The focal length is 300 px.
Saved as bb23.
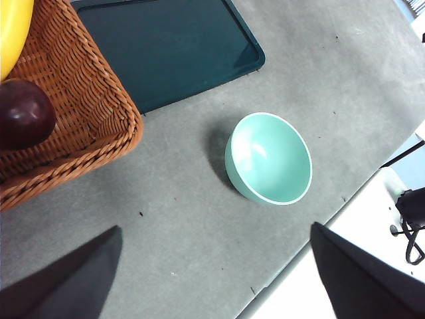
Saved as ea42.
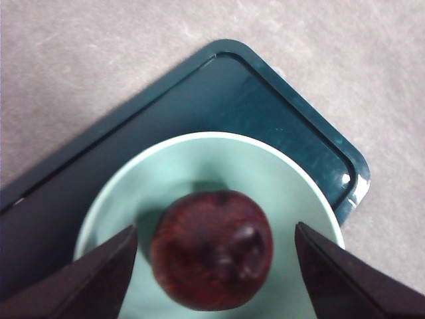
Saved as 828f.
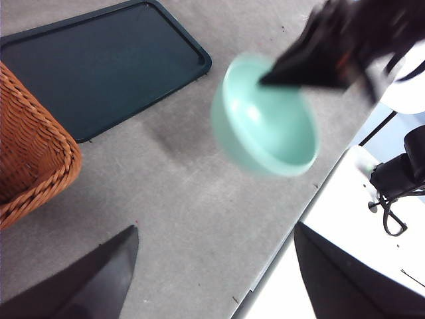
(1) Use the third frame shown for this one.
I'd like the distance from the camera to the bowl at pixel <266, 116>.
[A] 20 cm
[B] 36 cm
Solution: B
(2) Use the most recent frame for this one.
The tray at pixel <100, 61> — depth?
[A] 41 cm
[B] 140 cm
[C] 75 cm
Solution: A
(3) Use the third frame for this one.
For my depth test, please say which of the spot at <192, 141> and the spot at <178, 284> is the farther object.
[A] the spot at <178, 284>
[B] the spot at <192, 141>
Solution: B
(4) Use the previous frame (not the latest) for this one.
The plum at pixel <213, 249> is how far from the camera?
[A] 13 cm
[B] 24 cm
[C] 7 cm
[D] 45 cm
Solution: A
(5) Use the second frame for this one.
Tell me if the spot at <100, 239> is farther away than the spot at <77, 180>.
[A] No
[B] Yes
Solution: A
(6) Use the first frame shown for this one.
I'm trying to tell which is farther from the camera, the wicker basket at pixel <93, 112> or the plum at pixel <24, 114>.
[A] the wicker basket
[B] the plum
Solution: A
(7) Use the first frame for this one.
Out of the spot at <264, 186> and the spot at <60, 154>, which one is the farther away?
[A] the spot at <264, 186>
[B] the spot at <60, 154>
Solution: A
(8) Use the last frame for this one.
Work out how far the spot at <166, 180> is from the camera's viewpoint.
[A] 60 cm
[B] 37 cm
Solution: B
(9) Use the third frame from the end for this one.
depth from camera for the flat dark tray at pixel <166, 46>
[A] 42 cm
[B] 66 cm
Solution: A
